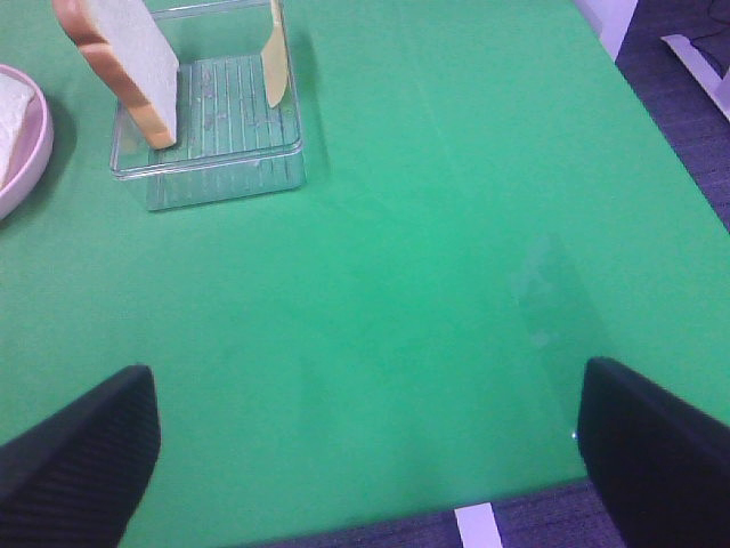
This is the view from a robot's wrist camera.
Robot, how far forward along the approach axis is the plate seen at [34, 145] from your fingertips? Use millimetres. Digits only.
357
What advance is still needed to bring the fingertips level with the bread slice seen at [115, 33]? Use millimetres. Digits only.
321
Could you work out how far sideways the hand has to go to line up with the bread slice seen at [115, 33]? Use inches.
left by 6.4
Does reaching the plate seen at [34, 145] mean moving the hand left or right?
left
